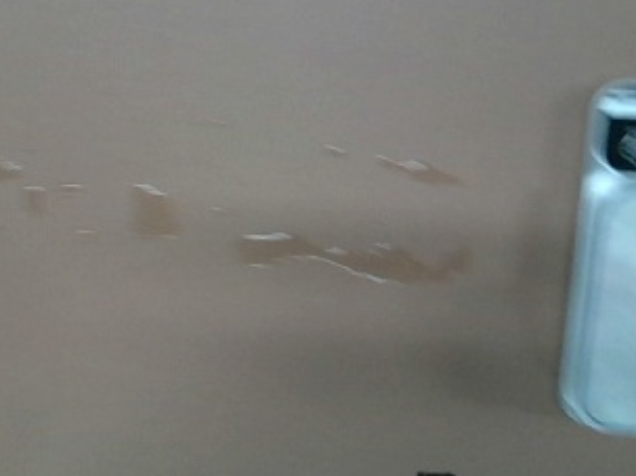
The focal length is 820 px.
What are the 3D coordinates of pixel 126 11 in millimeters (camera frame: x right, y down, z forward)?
(-113, -135, 466)

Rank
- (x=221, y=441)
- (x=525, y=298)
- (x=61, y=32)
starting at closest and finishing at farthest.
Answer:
(x=61, y=32) < (x=525, y=298) < (x=221, y=441)

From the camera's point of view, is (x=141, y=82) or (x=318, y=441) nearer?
(x=141, y=82)

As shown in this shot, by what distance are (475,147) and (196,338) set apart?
210mm

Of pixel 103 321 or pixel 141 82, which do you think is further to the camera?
pixel 103 321

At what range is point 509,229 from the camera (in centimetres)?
49.7

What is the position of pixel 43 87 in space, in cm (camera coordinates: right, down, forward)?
(-16.9, -9.3, 48.0)

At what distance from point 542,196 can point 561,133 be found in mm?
38

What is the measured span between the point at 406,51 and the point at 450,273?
5.37 inches

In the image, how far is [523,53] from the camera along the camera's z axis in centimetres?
46.8

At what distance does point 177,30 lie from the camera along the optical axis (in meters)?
0.469

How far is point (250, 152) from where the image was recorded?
0.488 meters

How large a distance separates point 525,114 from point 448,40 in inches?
2.42

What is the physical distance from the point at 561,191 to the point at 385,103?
4.50 inches

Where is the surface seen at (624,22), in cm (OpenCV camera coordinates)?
(16.8, -12.0, 46.1)

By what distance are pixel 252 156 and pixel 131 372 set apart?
0.166 m

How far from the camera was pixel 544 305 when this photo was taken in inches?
20.03

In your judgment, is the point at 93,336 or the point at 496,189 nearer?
the point at 496,189

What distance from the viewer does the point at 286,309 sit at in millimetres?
515

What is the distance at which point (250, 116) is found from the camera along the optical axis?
0.482 metres

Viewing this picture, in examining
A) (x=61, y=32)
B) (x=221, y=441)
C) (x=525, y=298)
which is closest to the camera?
(x=61, y=32)

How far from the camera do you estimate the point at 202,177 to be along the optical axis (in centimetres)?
49.3

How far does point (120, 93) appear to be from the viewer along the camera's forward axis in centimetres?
48.0
